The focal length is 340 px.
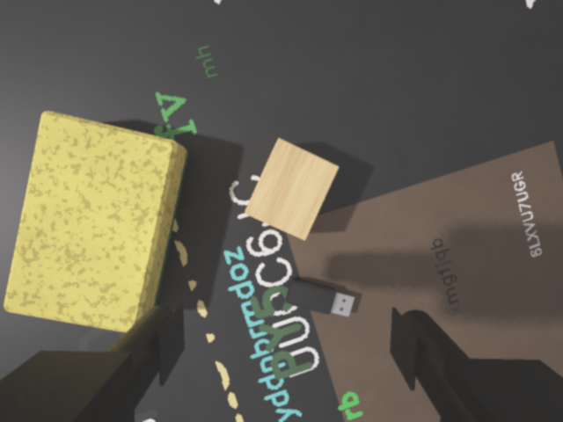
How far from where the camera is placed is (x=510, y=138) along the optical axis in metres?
0.21

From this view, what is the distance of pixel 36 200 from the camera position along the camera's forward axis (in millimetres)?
156

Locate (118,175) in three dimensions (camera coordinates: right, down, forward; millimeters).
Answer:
(-75, -16, 158)

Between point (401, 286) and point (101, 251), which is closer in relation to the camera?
point (101, 251)

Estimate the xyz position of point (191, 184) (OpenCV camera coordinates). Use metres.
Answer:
(-0.051, -0.015, 0.194)

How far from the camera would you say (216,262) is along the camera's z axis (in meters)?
0.20

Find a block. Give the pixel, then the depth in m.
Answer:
[291,189], 0.172 m

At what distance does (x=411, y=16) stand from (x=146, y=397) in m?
0.27

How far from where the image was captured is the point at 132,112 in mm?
189

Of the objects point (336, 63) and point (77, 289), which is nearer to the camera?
point (77, 289)

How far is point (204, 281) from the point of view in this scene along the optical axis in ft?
0.65

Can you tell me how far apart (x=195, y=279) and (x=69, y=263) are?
64mm

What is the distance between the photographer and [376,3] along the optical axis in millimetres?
198

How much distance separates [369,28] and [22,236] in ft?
0.69

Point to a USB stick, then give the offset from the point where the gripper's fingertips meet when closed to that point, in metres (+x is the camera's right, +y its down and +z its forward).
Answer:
(318,297), offset (0.019, 0.009, 0.076)

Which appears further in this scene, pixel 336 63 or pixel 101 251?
pixel 336 63

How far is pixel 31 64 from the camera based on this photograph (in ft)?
0.60

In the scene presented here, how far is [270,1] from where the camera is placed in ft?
0.63

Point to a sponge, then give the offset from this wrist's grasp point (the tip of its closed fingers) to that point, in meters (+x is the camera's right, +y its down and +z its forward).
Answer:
(95, 223), offset (-0.088, -0.035, 0.039)

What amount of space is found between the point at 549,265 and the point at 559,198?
4.3 cm
